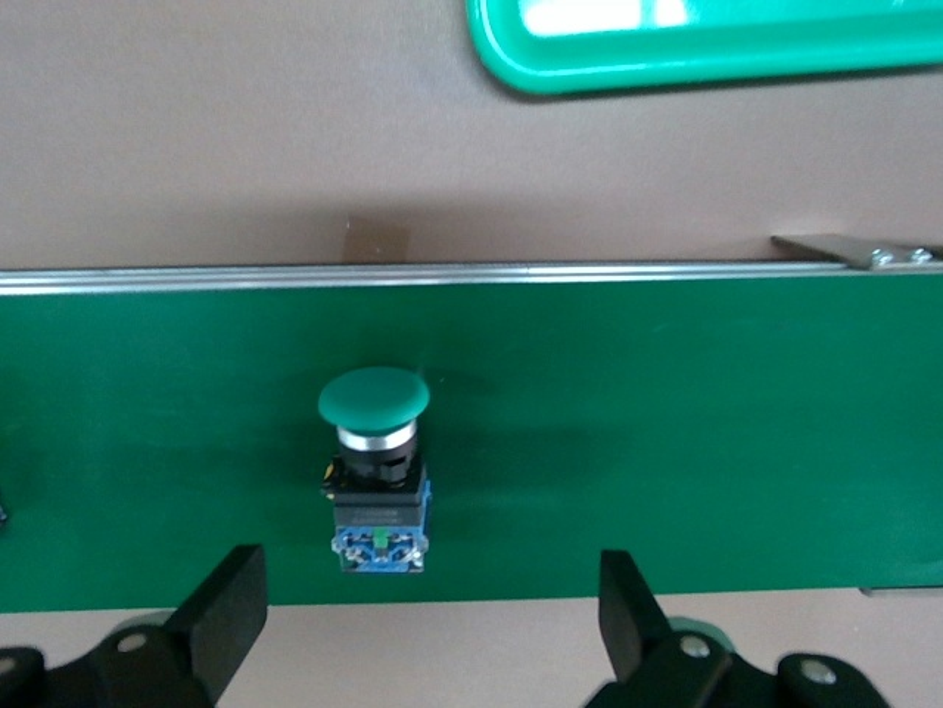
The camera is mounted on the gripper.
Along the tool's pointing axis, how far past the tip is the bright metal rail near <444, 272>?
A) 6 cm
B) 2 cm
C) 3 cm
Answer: A) 6 cm
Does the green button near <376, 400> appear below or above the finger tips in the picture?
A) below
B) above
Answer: B) above
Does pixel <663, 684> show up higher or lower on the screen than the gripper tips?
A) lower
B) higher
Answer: A) lower
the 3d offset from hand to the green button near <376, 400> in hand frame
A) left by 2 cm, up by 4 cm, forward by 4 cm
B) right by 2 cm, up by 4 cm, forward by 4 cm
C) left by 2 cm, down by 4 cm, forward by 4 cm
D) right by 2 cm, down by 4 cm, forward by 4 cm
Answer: A) left by 2 cm, up by 4 cm, forward by 4 cm
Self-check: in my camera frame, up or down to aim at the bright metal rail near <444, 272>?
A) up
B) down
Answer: A) up
